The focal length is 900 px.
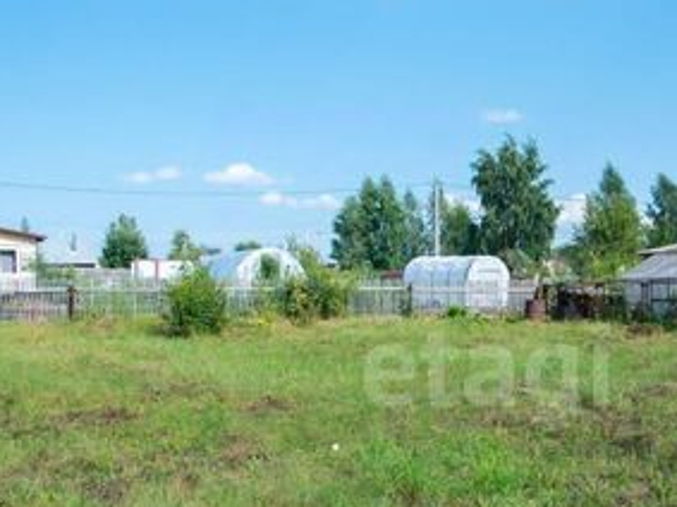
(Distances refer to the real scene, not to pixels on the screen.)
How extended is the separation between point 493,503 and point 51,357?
1130 cm

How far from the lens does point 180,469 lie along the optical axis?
289 inches

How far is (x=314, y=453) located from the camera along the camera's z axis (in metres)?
7.77

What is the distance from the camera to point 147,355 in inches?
647

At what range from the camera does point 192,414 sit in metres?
9.86

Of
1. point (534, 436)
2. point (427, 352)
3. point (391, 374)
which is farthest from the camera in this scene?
point (427, 352)

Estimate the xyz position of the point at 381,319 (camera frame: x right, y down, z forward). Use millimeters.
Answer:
(1199, 1790, 24521)

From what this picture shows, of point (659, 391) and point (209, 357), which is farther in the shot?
point (209, 357)

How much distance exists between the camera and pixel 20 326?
2271 centimetres

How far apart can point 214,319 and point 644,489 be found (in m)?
15.7

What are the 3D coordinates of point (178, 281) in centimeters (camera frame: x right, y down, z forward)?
(-369, 65, 2213)

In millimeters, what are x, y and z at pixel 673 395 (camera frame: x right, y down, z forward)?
(3936, 1692, 10146)

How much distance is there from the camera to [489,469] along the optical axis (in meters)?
6.64

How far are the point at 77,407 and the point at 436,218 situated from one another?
92.0ft

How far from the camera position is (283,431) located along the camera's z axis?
8730 mm

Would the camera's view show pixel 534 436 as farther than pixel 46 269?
No

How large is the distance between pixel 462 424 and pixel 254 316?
14706 mm

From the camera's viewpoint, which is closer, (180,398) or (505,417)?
(505,417)

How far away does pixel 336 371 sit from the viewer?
13172 mm

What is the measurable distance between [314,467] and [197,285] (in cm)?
1424

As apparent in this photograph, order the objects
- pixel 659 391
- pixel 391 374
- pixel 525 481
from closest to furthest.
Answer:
pixel 525 481, pixel 659 391, pixel 391 374

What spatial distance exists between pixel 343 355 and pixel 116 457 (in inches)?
316

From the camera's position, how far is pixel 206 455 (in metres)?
7.86
